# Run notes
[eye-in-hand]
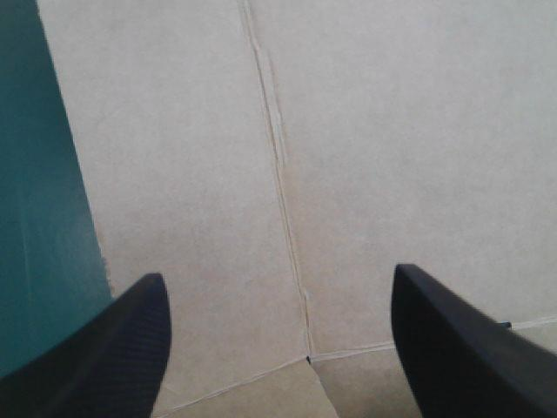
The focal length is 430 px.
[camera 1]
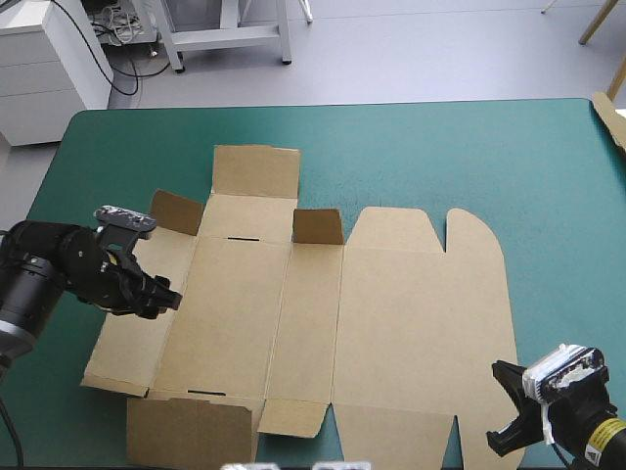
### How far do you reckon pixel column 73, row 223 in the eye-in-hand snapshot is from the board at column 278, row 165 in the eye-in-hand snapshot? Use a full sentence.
The vector from pixel column 73, row 223 in the eye-in-hand snapshot to the board at column 278, row 165 in the eye-in-hand snapshot has a length of 13 centimeters.

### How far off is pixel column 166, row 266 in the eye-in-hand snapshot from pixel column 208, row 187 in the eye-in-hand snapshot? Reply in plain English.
Straight-line distance, pixel column 208, row 187 in the eye-in-hand snapshot to pixel column 166, row 266 in the eye-in-hand snapshot: 5 centimeters.

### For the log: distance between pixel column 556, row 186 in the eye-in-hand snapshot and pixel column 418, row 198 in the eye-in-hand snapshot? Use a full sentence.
A string stretched from pixel column 556, row 186 in the eye-in-hand snapshot to pixel column 418, row 198 in the eye-in-hand snapshot would measure 8 centimeters.

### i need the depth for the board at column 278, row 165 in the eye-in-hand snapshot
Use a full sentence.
The board at column 278, row 165 in the eye-in-hand snapshot has a depth from the camera of 25 centimeters.

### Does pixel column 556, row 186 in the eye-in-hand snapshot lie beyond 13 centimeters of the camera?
Yes.

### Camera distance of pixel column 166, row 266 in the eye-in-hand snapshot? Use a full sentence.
The camera is separated from pixel column 166, row 266 in the eye-in-hand snapshot by 26 centimeters.

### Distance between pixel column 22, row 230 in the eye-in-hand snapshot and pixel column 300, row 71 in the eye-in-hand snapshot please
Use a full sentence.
Between pixel column 22, row 230 in the eye-in-hand snapshot and pixel column 300, row 71 in the eye-in-hand snapshot, the distance is 19 centimeters.

